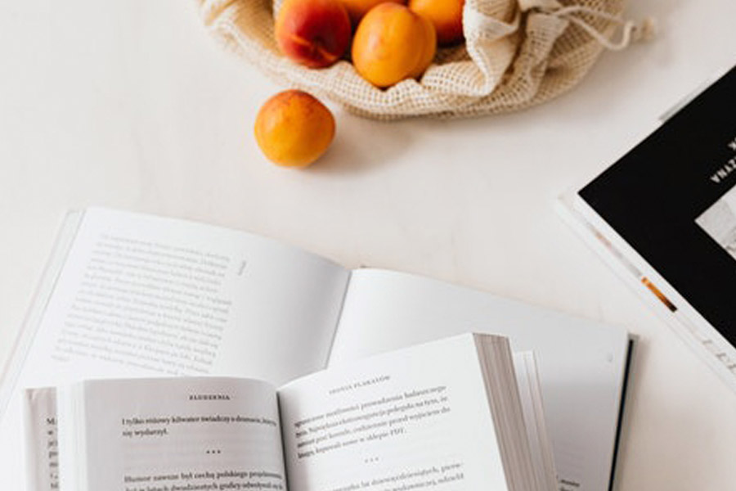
How wide must the gripper open to fit around the apricot seen at [293, 128], in centimeters? 4.8 cm
i need the depth for the apricot seen at [293, 128]
(Unit: centimeters) 93.5 cm
